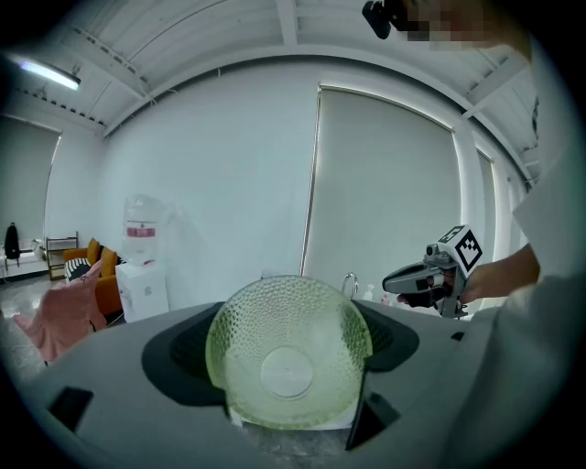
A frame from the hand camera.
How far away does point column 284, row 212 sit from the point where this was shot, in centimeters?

About 81.1 cm

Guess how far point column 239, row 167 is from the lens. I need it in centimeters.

About 83.4 cm

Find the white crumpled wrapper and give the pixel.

Not visible

